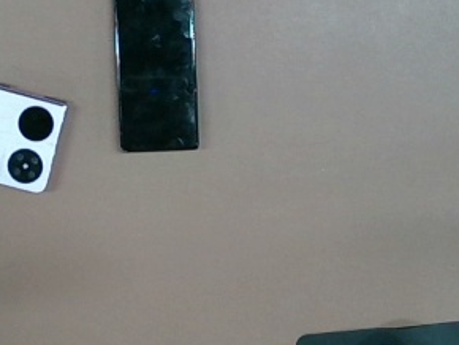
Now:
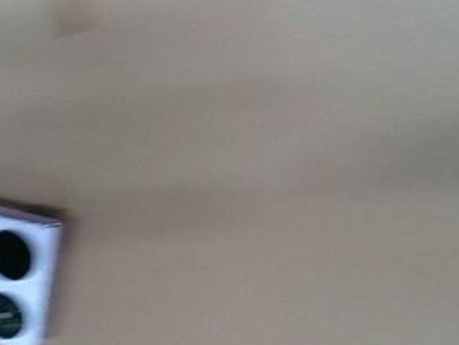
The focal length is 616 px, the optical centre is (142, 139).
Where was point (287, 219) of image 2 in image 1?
[204, 108]
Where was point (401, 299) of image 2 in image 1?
[269, 162]
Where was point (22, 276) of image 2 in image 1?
[41, 138]
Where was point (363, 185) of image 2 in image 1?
[247, 88]
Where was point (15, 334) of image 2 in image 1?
[32, 180]
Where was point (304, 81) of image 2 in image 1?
[215, 25]
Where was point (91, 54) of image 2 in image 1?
[95, 3]
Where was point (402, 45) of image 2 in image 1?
[267, 8]
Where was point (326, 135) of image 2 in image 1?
[227, 57]
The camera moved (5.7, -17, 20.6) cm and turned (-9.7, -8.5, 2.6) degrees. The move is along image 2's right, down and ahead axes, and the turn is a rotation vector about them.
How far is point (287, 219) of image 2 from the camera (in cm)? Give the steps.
Same point in image 1: (204, 108)
Lens distortion: small
Corrected for the turn = (204, 108) rotated by (9.7, 8.5, -2.6) degrees = (297, -6)
Shift in y = -6 − 219 = -225 px
Pixels from centre = -6 − 139 = -145 px
Depth = (focal length × move down − pixels from centre × move ahead) ÷ shift = (616 × (-17) − (-145) × 20.6) ÷ (-225) = (-10472 − (-2987)) ÷ (-225) = -7485 ÷ (-225) = 33.3 cm
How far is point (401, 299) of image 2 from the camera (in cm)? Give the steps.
Same point in image 1: (269, 162)
Lens distortion: small
Corrected for the turn = (269, 162) rotated by (9.7, 8.5, -2.6) degrees = (368, 47)
Shift in y = 47 − 299 = -252 px
Pixels from centre = 47 − 139 = -92 px
Depth = (focal length × move down − pixels from centre × move ahead) ÷ shift = (616 × (-17) − (-92) × 20.6) ÷ (-252) = (-10472 − (-1895.2)) ÷ (-252) = -8576.8 ÷ (-252) = 34.0 cm
